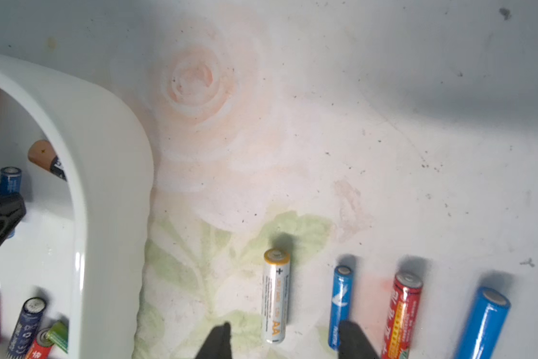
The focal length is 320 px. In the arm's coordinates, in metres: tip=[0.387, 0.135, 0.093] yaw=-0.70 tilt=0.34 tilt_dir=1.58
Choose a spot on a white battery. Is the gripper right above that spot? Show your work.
White battery: pixel (277, 260)
Spot straight below the gripper: (311, 218)
Gap right in the picture: about -0.017 m
Gap up in the picture: about -0.019 m
Picture right, in the arm's axes = (cos(yaw), sin(yaw)) = (cos(-0.70), sin(-0.70)) = (0.765, -0.644)
Picture up, in the arm's axes = (-sin(yaw), cos(yaw)) = (0.644, 0.765)
Move = gap right * picture right + gap up * picture up = -0.017 * (0.765, -0.644) + (-0.019) * (0.644, 0.765) = (-0.025, -0.004) m
Goal = tip + move = (0.387, 0.135) + (-0.025, -0.004) = (0.362, 0.131) m
Length of the move = sqrt((-0.025)^2 + (-0.004)^2) = 0.025 m
Lined up (within 0.02 m)? 0.025 >= 0.02, so no
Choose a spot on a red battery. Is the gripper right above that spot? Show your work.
Red battery: pixel (408, 285)
Spot straight below the gripper: (311, 218)
Gap right in the picture: about 0.049 m
Gap up in the picture: about -0.024 m
Picture right, in the arm's axes = (cos(yaw), sin(yaw)) = (cos(-0.70), sin(-0.70)) = (0.765, -0.644)
Picture up, in the arm's axes = (-sin(yaw), cos(yaw)) = (0.644, 0.765)
Move = gap right * picture right + gap up * picture up = 0.049 * (0.765, -0.644) + (-0.024) * (0.644, 0.765) = (0.022, -0.050) m
Goal = tip + move = (0.387, 0.135) + (0.022, -0.050) = (0.409, 0.085) m
Length of the move = sqrt(0.022^2 + (-0.050)^2) = 0.055 m
Lined up (within 0.02 m)? 0.055 >= 0.02, so no
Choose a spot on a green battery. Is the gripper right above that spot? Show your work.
Green battery: pixel (58, 329)
Spot straight below the gripper: (311, 218)
Gap right in the picture: about -0.170 m
Gap up in the picture: about -0.090 m
Picture right, in the arm's axes = (cos(yaw), sin(yaw)) = (cos(-0.70), sin(-0.70)) = (0.765, -0.644)
Picture up, in the arm's axes = (-sin(yaw), cos(yaw)) = (0.644, 0.765)
Move = gap right * picture right + gap up * picture up = -0.170 * (0.765, -0.644) + (-0.090) * (0.644, 0.765) = (-0.188, 0.041) m
Goal = tip + move = (0.387, 0.135) + (-0.188, 0.041) = (0.199, 0.176) m
Length of the move = sqrt((-0.188)^2 + 0.041^2) = 0.192 m
Lined up (within 0.02 m)? 0.192 >= 0.02, so no
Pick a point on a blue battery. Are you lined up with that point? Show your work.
Blue battery: pixel (492, 305)
Spot straight below the gripper: (311, 218)
Gap right in the picture: about 0.086 m
Gap up in the picture: about -0.027 m
Picture right, in the arm's axes = (cos(yaw), sin(yaw)) = (cos(-0.70), sin(-0.70)) = (0.765, -0.644)
Picture up, in the arm's axes = (-sin(yaw), cos(yaw)) = (0.644, 0.765)
Move = gap right * picture right + gap up * picture up = 0.086 * (0.765, -0.644) + (-0.027) * (0.644, 0.765) = (0.048, -0.076) m
Goal = tip + move = (0.387, 0.135) + (0.048, -0.076) = (0.435, 0.059) m
Length of the move = sqrt(0.048^2 + (-0.076)^2) = 0.090 m
Lined up (within 0.02 m)? 0.090 >= 0.02, so no
